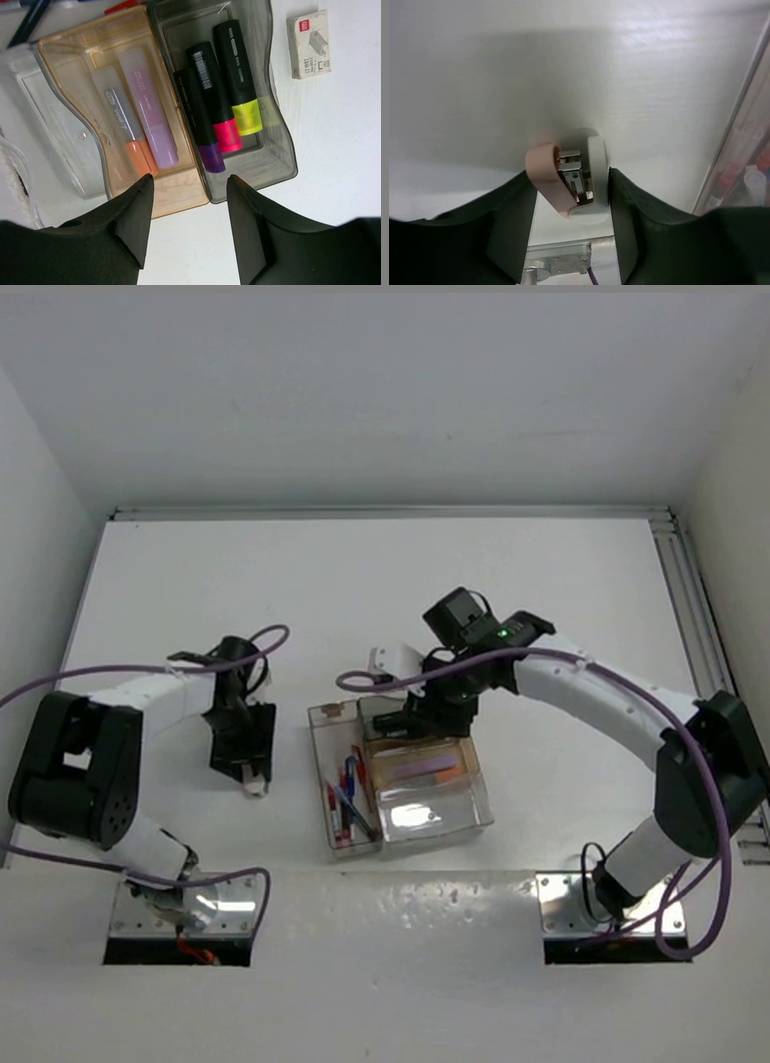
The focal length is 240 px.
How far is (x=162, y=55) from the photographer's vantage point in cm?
15.8

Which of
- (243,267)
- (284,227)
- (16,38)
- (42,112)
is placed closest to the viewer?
(284,227)

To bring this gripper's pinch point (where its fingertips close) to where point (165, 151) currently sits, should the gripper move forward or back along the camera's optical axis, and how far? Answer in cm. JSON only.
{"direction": "forward", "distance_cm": 8.6}

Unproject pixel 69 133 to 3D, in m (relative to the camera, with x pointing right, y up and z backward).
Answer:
(-0.131, 0.013, -0.244)

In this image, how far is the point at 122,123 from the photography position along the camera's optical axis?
22.7cm

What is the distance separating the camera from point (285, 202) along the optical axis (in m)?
0.29

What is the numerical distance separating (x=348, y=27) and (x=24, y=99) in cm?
32.1

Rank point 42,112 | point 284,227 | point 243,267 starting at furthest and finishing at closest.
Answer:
point 42,112, point 243,267, point 284,227

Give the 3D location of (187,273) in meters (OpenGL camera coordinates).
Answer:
(-0.010, -0.178, -0.322)

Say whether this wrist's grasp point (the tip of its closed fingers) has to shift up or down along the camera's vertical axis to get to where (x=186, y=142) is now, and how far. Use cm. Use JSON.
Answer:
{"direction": "up", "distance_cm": 2.4}

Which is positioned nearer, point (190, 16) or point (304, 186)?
point (190, 16)

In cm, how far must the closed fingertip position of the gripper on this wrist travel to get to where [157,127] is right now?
9.3

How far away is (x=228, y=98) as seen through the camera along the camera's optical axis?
0.729 ft

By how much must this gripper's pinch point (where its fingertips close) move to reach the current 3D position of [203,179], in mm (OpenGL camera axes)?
(10, -7, -44)

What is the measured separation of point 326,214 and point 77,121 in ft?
1.03

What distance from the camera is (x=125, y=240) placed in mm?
83

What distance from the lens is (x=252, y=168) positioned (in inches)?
9.00

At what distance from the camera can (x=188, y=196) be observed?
0.22 meters

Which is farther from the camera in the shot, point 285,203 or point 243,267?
point 285,203

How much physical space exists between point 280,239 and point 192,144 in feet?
0.45

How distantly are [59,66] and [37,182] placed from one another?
0.14 m

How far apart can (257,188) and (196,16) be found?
16.1 centimetres

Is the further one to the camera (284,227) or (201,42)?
(201,42)

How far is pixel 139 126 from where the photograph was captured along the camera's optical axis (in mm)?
231

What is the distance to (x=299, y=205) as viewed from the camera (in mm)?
289

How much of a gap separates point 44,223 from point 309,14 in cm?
36.2

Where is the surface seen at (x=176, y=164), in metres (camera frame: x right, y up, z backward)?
(-0.020, -0.021, -0.257)
